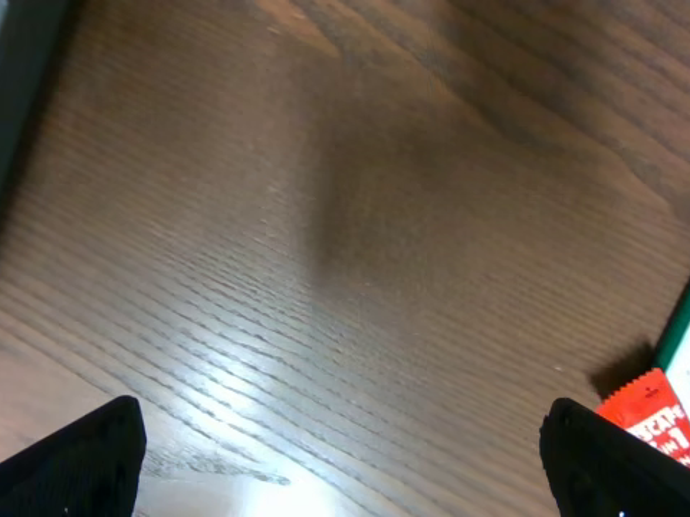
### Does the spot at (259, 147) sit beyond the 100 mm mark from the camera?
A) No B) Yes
B

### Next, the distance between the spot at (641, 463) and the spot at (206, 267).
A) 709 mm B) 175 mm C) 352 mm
B

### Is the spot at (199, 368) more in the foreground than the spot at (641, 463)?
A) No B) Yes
A

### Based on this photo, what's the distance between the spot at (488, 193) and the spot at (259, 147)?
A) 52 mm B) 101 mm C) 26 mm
B

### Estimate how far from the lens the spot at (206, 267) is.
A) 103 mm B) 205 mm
B

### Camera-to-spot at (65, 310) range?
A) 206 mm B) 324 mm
A

